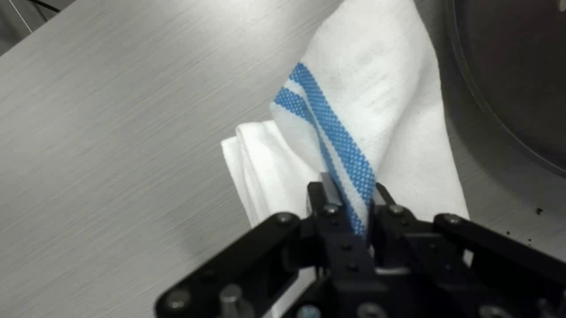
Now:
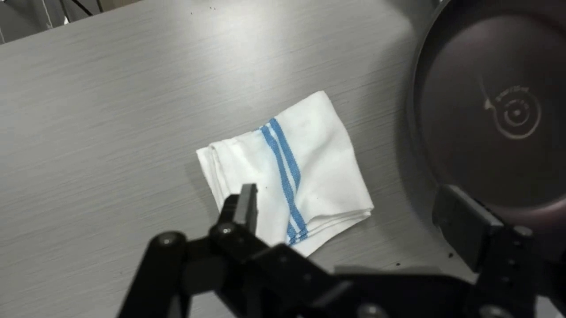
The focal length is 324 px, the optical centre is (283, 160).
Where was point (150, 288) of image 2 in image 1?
on the gripper
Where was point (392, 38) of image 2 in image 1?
out of view
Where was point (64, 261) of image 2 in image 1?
[94, 295]
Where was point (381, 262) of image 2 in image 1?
hidden
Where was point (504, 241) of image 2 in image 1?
on the gripper
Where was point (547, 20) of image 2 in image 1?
out of view
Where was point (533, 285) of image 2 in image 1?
on the gripper
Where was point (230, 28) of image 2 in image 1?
out of view
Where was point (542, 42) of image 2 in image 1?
out of view
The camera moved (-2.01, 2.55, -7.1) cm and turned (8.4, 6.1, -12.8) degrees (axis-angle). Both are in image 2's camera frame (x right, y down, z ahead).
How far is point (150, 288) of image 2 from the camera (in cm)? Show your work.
Match in image 1: it moves with the camera, so can't triangulate
Depth ≈ 8.7 cm
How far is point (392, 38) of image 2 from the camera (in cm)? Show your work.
Match in image 1: out of view, so can't triangulate
Depth ≈ 39.3 cm
